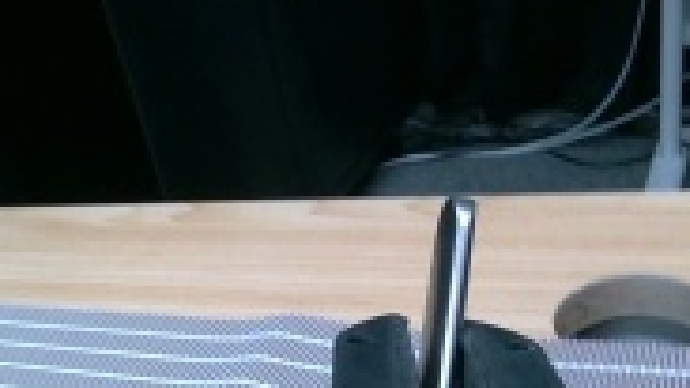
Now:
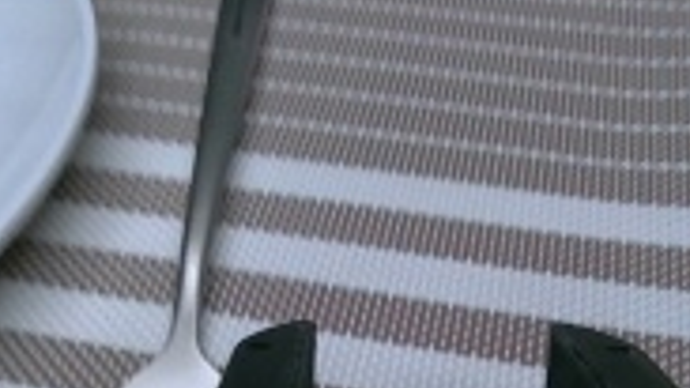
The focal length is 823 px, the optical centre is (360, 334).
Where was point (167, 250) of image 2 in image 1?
out of view
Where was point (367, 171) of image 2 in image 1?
out of view
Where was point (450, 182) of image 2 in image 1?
out of view
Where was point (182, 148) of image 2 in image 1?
out of view
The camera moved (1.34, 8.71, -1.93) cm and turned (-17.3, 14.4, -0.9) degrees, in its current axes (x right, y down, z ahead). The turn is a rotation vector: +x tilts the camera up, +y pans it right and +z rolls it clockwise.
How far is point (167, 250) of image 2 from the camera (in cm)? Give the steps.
Match in image 1: out of view, so can't triangulate
Estimated depth: about 16.7 cm
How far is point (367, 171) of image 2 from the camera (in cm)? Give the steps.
Match in image 1: out of view, so can't triangulate
Estimated depth: about 17.9 cm
